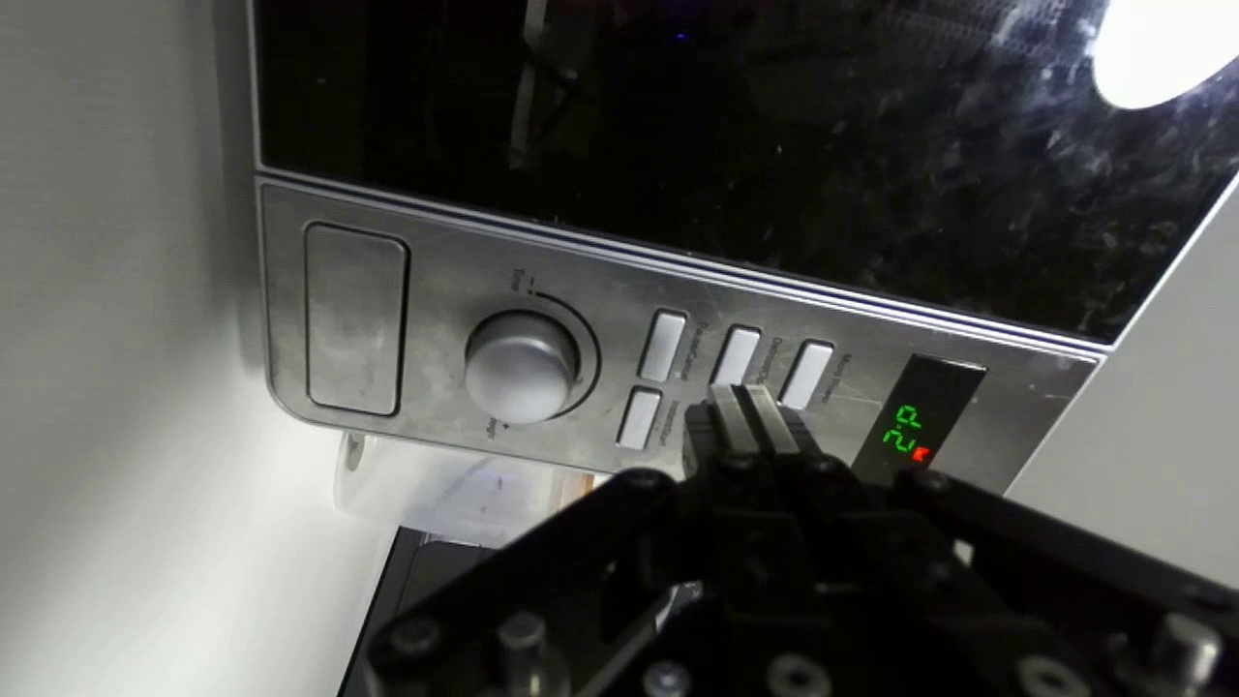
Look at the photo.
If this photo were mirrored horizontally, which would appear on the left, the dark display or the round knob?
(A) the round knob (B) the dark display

B

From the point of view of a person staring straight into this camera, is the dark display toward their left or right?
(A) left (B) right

A

